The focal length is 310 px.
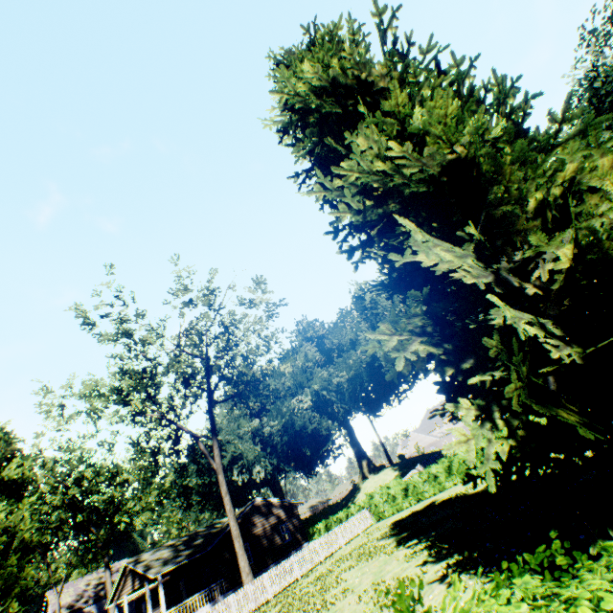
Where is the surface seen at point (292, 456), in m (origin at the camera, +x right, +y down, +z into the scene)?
(-1.89, 20.36, 41.62)

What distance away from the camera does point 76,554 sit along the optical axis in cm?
3700

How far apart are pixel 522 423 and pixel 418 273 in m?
4.66

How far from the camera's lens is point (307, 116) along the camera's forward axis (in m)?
10.7

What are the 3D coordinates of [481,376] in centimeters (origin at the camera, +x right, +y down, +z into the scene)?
(335, 135, 588)

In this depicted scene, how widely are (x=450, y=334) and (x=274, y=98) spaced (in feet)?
50.3

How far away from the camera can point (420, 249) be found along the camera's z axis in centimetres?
662

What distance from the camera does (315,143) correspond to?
11320 mm

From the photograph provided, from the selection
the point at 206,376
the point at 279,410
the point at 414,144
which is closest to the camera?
the point at 414,144

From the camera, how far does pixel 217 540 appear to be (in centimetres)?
2702

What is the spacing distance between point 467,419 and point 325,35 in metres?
14.7

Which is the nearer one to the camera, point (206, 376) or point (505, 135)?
point (505, 135)

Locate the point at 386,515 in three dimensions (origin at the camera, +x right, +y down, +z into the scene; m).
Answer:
(7.01, 18.35, 26.88)

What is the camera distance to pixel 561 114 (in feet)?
21.8

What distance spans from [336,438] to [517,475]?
39371 millimetres

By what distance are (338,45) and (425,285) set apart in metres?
10.3

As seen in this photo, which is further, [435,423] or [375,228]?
[435,423]

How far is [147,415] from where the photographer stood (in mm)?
27172

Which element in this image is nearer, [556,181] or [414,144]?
[556,181]

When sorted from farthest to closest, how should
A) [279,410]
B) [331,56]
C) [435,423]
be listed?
1. [435,423]
2. [279,410]
3. [331,56]

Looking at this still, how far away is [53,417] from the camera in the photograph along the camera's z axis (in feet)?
80.0

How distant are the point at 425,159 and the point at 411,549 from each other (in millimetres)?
15062

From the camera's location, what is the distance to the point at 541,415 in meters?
5.91
